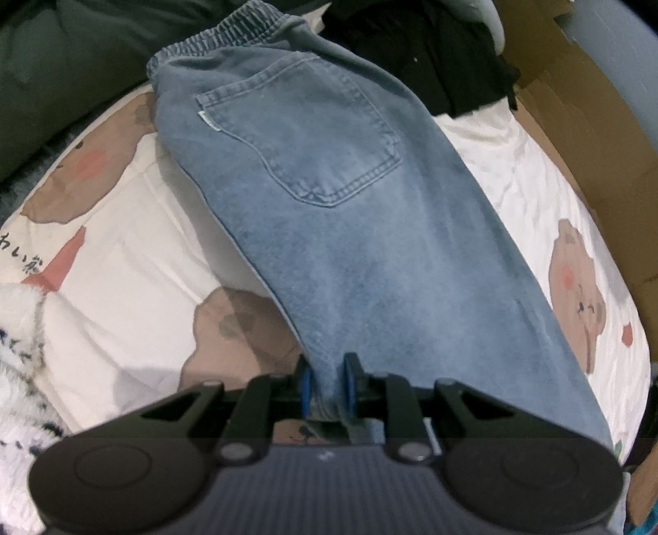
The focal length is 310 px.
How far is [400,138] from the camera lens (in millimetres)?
277

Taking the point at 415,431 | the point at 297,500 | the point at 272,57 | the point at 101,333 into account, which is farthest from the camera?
the point at 272,57

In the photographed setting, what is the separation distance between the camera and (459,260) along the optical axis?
0.270 meters

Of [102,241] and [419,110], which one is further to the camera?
[419,110]

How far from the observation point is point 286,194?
0.219m

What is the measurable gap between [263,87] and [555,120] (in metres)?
0.491

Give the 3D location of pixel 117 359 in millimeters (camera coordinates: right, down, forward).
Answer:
(-153, 55, 176)

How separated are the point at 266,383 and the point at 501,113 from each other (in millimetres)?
472

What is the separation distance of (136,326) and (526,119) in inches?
25.46

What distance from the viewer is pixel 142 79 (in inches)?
8.59

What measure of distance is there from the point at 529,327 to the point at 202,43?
0.458 meters

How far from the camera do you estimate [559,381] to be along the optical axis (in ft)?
0.854

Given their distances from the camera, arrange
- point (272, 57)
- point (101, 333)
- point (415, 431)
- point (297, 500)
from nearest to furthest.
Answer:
point (297, 500) < point (415, 431) < point (101, 333) < point (272, 57)

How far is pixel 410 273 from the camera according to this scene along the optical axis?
23.7 cm

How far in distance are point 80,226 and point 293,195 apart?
18.2cm

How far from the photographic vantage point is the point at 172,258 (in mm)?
207

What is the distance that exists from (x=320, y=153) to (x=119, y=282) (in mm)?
192

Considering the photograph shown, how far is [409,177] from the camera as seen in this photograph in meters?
0.272

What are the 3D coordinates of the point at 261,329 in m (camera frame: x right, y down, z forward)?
(-0.049, 0.034, 0.214)

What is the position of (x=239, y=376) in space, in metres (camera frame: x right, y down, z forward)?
(-0.064, 0.066, 0.202)

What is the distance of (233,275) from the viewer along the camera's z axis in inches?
8.52

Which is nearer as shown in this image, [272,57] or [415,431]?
[415,431]

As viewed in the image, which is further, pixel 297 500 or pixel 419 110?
pixel 419 110
